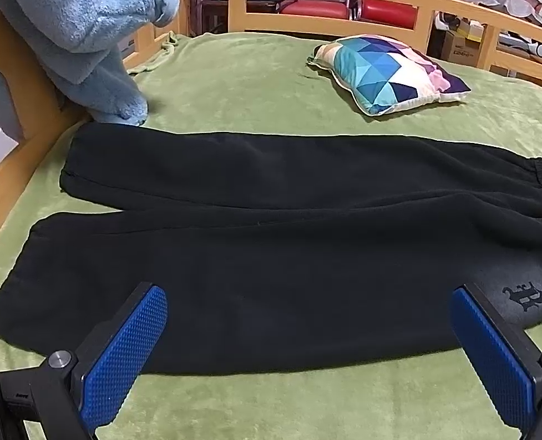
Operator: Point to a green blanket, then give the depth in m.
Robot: (x=314, y=436), 0.276 m
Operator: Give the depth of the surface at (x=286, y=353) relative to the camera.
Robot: The surface at (x=286, y=353) sits about 0.335 m away.
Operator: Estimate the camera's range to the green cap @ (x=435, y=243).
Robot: I can't tell, because I don't see any green cap.
